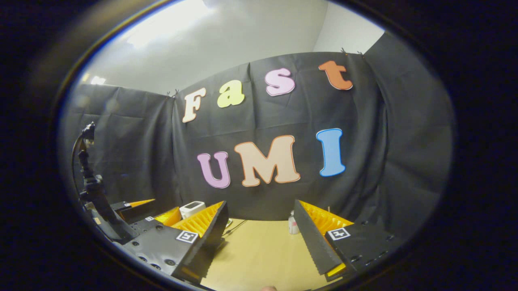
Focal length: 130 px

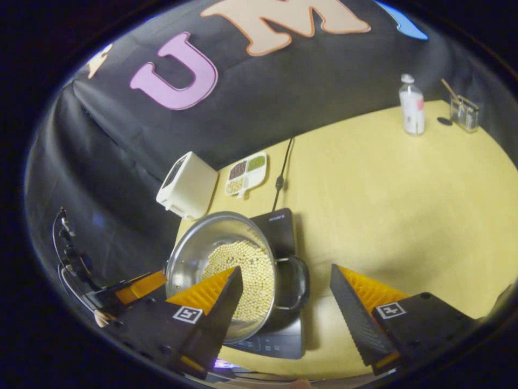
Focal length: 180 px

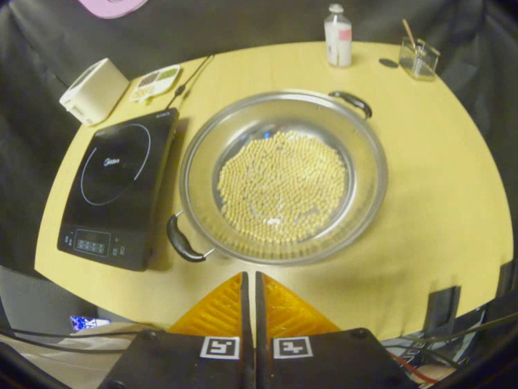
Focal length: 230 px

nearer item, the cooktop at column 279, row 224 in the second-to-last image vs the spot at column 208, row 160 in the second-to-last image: the cooktop at column 279, row 224 in the second-to-last image
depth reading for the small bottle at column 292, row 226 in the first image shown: 55 cm
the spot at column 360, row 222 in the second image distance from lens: 28 cm
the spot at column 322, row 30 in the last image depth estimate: 47 cm
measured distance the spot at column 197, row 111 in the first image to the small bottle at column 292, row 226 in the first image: 112 cm
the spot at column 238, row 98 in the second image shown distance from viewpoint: 44 cm
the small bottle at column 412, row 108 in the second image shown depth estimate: 23 cm
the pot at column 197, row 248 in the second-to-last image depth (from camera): 35 cm
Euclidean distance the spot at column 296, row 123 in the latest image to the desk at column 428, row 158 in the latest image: 25 cm
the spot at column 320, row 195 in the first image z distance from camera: 66 cm
